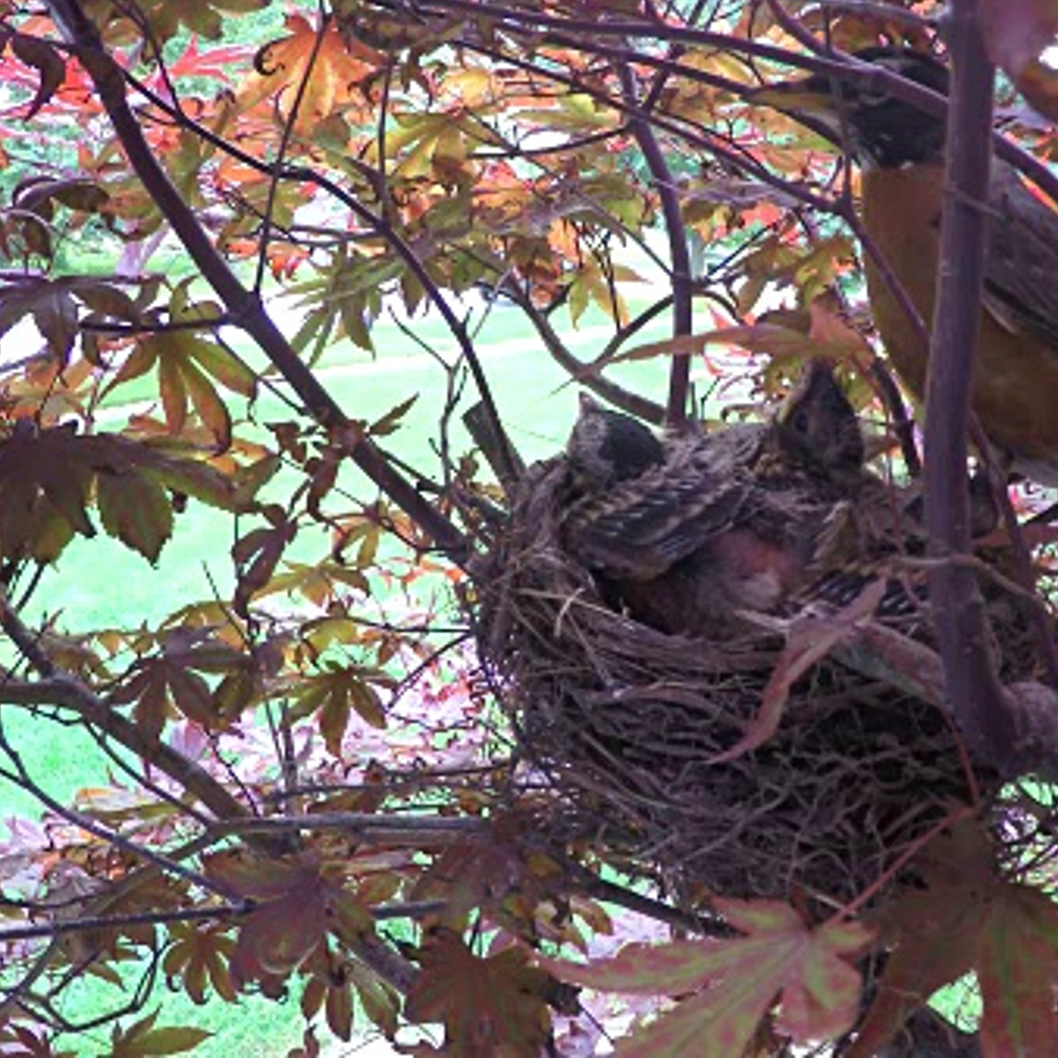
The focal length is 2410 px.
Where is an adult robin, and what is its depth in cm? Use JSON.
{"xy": [1031, 317], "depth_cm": 75.4}
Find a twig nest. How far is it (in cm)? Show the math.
Pixel: (705, 724)
Edges: (480, 618), (937, 824)
Size in pixels = √((937 - 480)² + (824 - 618)²) = 501 px
True size ≈ 13.1 cm
Depth = focal length × true size / size in pixels = 2410 × 13.1 / 501 = 63.0 cm
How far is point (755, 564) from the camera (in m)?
0.72
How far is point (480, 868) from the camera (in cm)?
63.3
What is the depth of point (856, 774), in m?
0.61
